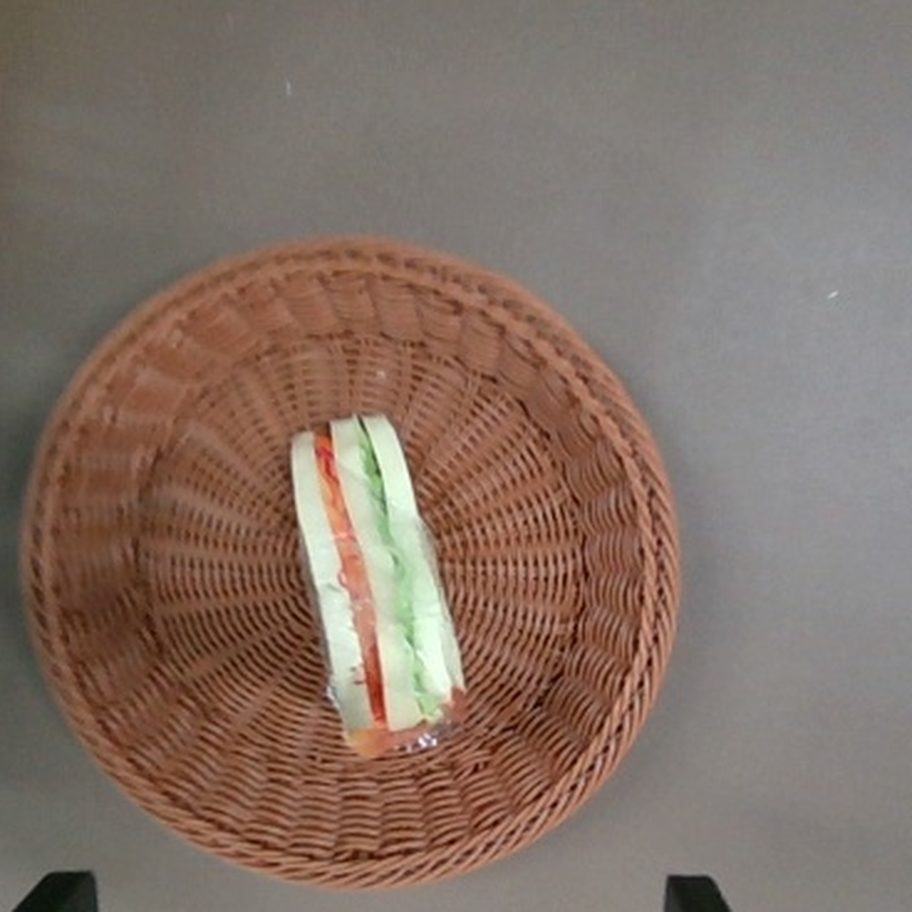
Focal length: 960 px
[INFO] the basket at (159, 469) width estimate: 29.0cm
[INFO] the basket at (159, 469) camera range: 46.3cm
